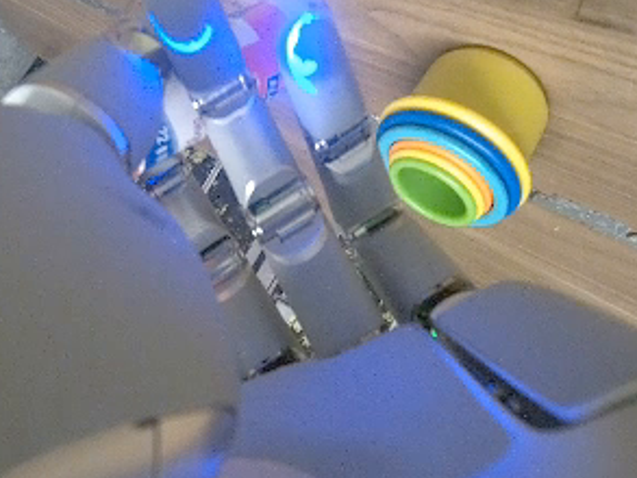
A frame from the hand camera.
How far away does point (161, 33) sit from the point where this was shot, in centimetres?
10.9 cm
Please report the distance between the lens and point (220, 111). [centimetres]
11.8 cm
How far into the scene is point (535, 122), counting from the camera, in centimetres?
25.4 cm
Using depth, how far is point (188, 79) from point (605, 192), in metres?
0.262 m
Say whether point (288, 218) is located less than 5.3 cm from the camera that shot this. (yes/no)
No
